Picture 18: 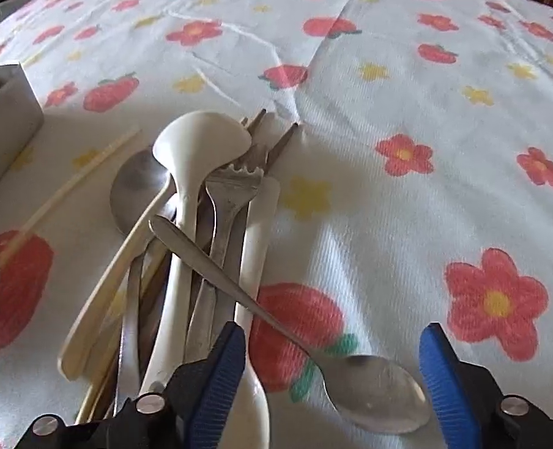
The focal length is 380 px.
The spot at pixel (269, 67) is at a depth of 0.270 meters.
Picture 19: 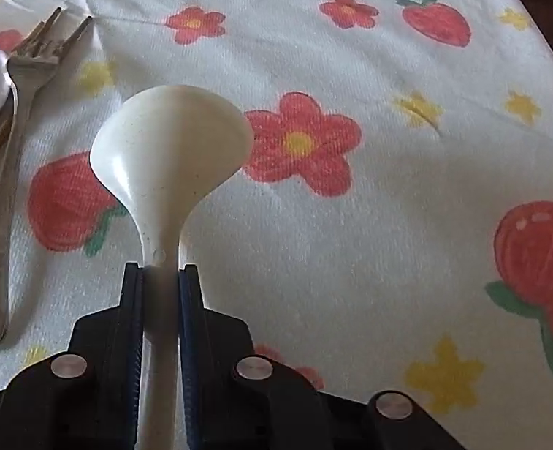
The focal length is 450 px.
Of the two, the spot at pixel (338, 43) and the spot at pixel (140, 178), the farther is the spot at pixel (338, 43).
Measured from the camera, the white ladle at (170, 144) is 0.126 meters away.
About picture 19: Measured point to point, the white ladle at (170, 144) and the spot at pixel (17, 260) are 0.087 meters apart.
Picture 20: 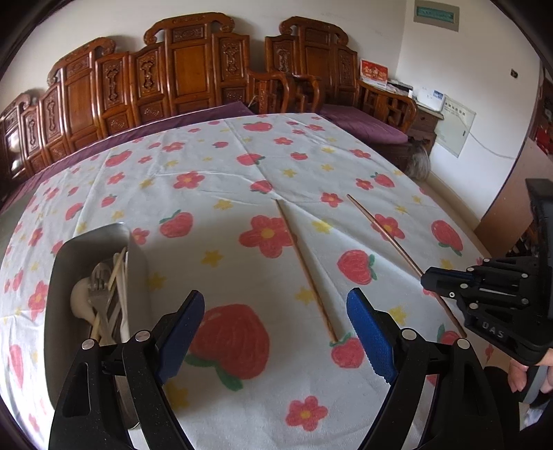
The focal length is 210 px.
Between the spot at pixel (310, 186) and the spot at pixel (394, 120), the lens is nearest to the spot at pixel (310, 186).
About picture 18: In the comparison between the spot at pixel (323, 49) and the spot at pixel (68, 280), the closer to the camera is the spot at pixel (68, 280).
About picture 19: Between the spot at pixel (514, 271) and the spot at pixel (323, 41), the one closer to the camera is the spot at pixel (514, 271).
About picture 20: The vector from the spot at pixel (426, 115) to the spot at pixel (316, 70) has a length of 0.850 meters.
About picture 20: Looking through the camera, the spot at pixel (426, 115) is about 1.065 meters away.
